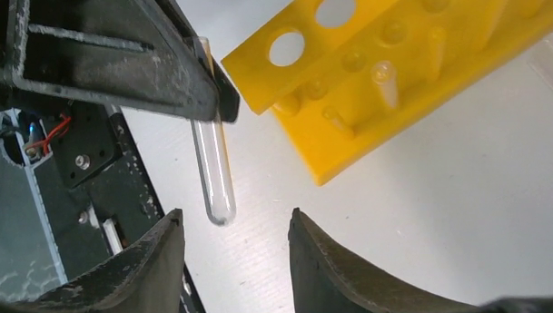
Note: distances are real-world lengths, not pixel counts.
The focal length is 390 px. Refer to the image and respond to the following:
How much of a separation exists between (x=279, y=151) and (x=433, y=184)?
0.362ft

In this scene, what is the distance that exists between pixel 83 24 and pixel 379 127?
0.190 metres

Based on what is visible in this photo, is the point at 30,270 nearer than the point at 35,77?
No

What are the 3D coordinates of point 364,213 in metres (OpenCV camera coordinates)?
(0.060, 0.040, 0.277)

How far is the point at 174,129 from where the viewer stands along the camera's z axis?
13.29 inches

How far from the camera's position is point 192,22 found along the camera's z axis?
35.0 centimetres

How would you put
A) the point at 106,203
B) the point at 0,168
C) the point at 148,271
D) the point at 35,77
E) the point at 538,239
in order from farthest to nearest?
the point at 0,168 > the point at 106,203 > the point at 538,239 > the point at 35,77 > the point at 148,271

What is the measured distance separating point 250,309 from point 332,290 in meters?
0.232

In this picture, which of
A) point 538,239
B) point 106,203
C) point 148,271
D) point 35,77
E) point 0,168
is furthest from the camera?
point 0,168

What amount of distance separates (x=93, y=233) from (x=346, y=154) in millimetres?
238

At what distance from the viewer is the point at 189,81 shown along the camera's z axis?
0.483 feet

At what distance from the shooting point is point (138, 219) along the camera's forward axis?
334mm

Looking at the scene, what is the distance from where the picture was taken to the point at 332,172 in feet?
0.920

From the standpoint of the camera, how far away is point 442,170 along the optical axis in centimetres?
26.6

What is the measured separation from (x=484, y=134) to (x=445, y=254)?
0.080m

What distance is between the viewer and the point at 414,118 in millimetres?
268

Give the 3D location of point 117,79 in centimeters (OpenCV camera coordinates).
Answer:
(-6.4, -3.1, 15.3)

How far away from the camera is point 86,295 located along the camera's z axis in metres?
0.069

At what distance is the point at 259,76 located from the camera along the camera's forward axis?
8.62 inches

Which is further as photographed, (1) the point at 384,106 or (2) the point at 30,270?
(2) the point at 30,270

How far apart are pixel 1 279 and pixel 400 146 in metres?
0.405

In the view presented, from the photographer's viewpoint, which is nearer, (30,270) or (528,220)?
(528,220)

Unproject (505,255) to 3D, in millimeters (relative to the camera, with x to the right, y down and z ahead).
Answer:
(139, 61, 248)
